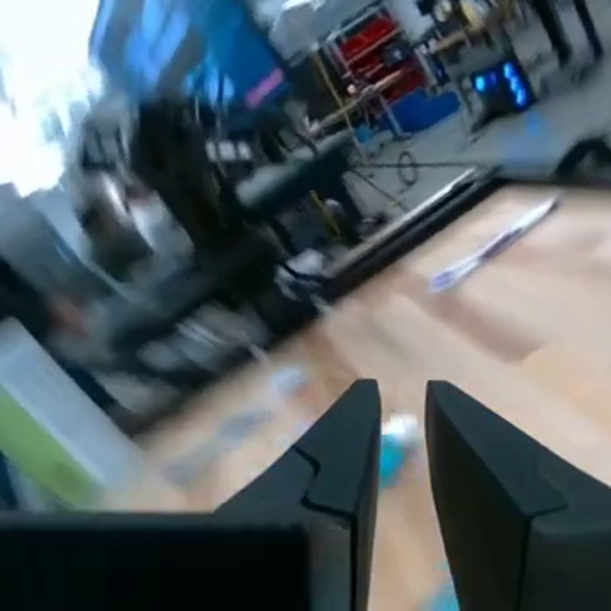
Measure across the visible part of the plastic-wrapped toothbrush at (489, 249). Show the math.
Actual size ≈ 17.4 cm
Endpoints: (432, 288), (559, 203)
Size in the image = √((559 − 432)² + (288 − 203)²) = 153 px
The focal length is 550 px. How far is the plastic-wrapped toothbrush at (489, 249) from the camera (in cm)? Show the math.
Depth = focal length × actual size / size in the image = 550 × 17.4 / 153 = 62.5 cm
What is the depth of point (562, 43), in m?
4.68
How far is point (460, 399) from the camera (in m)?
0.09
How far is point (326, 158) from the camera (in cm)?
122.7
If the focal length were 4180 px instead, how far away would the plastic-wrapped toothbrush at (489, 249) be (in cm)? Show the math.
Depth = focal length × actual size / size in the image = 4180 × 17.4 / 153 = 475.4 cm
